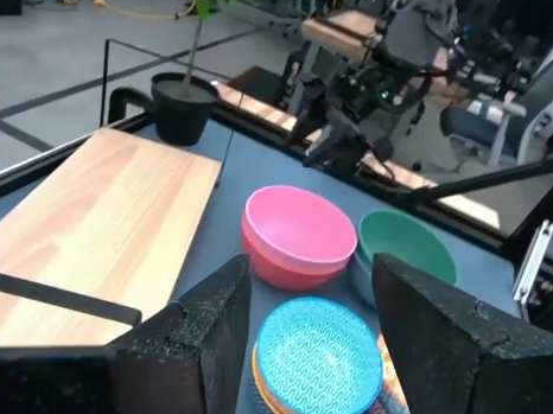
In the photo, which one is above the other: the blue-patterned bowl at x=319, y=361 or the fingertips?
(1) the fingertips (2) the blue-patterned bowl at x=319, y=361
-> 1
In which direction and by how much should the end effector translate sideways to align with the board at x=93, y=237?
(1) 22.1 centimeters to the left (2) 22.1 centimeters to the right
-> 1
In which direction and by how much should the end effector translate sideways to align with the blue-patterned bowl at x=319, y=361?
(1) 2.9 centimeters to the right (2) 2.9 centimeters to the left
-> 1
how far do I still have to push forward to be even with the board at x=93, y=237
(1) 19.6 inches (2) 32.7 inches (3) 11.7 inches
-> 3
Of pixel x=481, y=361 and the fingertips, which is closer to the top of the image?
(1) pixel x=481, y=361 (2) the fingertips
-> 2
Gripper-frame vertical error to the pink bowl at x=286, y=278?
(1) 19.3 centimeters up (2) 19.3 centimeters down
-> 2
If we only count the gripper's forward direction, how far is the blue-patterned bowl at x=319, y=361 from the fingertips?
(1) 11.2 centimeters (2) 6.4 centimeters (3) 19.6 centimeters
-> 3
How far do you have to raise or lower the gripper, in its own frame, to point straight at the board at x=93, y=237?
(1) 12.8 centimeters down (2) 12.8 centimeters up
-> 1
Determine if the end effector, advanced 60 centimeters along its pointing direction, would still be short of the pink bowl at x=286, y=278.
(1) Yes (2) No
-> 2
